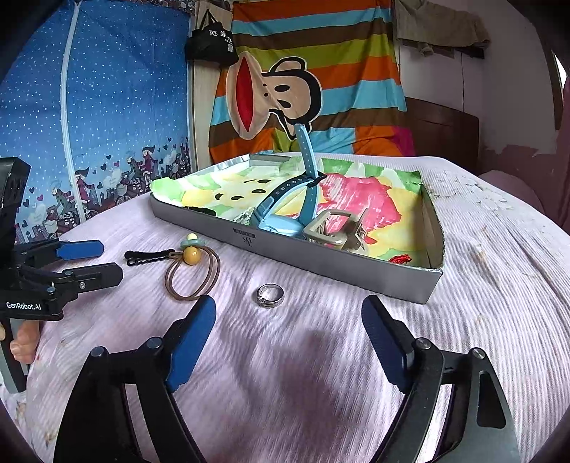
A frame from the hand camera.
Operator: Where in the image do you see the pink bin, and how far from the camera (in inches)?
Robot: I don't see the pink bin anywhere in the frame.
